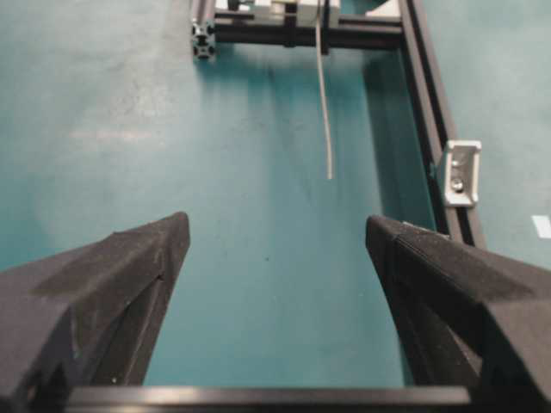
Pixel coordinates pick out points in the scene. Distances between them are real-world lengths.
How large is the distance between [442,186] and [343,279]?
0.080m

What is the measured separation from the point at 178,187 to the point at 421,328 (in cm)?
25.9

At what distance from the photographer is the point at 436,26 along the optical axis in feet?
1.622

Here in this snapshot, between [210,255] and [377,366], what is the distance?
117mm

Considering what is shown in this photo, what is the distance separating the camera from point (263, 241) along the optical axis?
1.126ft

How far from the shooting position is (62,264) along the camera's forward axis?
0.384 feet

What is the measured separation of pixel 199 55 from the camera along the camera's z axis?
0.454 metres

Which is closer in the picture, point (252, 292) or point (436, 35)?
point (252, 292)

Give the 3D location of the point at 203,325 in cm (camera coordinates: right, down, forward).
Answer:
(-3.5, 6.9, 30.6)

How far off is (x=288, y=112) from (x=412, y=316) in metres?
0.301

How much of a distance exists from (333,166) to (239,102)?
3.69 inches

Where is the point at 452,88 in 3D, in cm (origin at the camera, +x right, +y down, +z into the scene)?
(15.1, -9.3, 44.3)

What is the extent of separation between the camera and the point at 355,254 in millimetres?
339

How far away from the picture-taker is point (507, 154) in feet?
1.307

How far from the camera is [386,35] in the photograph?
44.1cm

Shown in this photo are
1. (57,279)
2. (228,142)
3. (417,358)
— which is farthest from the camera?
(228,142)

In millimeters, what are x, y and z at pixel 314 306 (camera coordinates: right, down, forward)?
(28, 60, 316)

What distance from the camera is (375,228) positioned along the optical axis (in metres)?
0.154

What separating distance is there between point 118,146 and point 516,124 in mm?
299

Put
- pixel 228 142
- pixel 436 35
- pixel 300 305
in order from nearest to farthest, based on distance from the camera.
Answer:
pixel 300 305 < pixel 228 142 < pixel 436 35

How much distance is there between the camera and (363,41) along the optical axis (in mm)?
443

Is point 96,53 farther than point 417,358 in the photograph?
Yes

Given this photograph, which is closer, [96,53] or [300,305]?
[300,305]
